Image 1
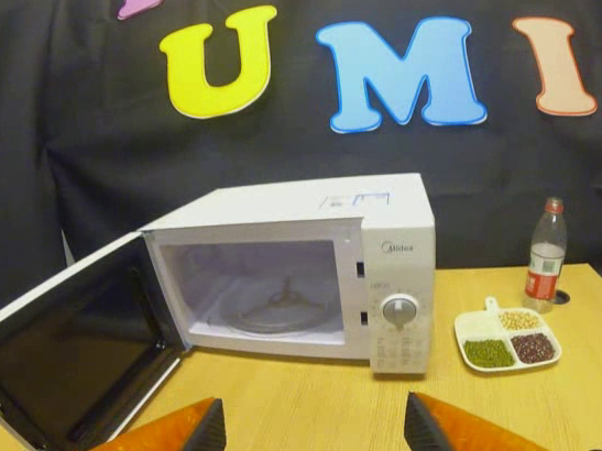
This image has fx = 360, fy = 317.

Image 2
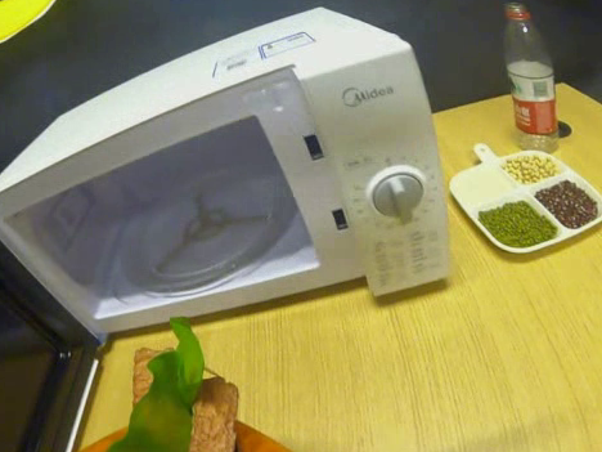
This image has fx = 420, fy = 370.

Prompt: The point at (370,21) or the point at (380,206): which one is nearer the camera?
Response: The point at (380,206) is nearer the lens.

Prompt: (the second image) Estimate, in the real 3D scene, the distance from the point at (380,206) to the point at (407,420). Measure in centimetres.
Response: My estimate is 18.2 cm.

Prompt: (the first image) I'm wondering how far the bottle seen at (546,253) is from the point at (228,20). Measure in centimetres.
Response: That's roughly 86.6 cm.

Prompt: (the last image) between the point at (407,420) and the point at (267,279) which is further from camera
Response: The point at (267,279) sits farther back.

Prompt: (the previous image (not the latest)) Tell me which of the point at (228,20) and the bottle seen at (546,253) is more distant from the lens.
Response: I'd go with the point at (228,20).

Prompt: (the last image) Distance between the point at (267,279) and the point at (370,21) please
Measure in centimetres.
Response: It comes to 48.5 cm.

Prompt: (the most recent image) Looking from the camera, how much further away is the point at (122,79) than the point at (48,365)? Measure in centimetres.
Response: The point at (122,79) sits 24.8 cm further back.

